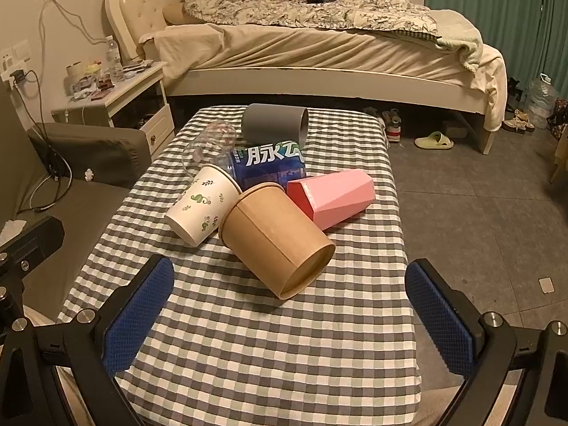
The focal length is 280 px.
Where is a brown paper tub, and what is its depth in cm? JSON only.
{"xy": [272, 236], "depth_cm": 23.7}
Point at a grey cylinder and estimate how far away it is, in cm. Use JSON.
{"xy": [264, 124], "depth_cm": 43.4}
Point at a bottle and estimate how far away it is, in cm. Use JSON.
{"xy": [114, 67], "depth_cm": 92.2}
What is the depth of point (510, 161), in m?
1.325
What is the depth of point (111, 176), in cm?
72.2
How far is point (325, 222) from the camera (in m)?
0.306
